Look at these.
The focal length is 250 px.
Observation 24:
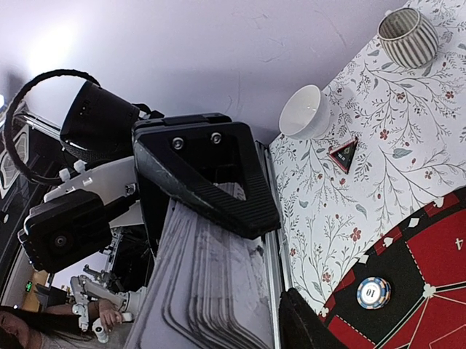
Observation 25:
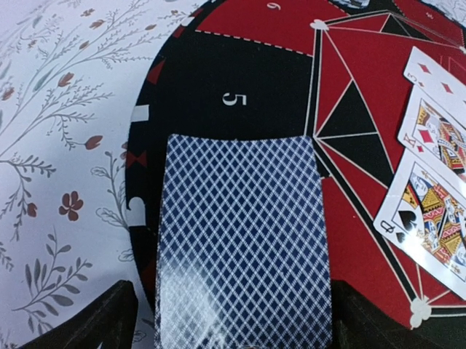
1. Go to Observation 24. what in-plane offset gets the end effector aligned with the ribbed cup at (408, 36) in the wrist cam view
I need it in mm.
Shift it 254 mm to the right and 156 mm up.
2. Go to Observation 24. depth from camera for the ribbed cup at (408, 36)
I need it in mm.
That's 263 mm.
